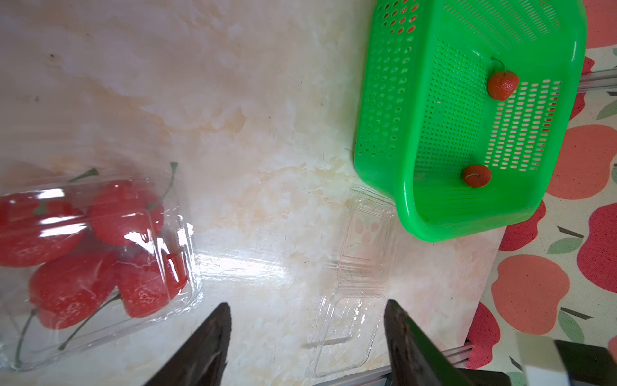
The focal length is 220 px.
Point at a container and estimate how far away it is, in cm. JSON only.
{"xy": [97, 261], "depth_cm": 12.9}
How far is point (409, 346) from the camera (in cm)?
7.2
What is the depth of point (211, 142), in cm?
17.7
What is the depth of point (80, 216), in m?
0.12
